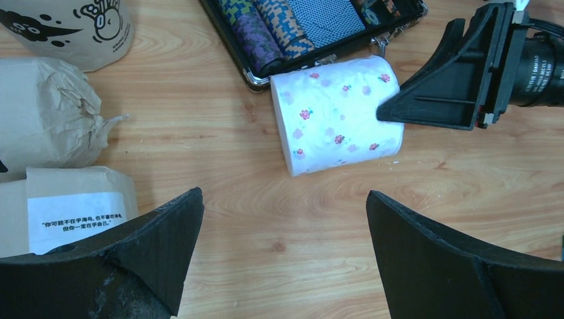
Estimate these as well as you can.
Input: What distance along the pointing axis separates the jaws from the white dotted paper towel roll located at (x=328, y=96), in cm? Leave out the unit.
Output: 13.4
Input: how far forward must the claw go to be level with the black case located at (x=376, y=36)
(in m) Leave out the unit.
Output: 0.301
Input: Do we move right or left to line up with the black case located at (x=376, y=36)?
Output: right
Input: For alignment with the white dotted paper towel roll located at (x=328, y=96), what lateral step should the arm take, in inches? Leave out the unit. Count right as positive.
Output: +1.5
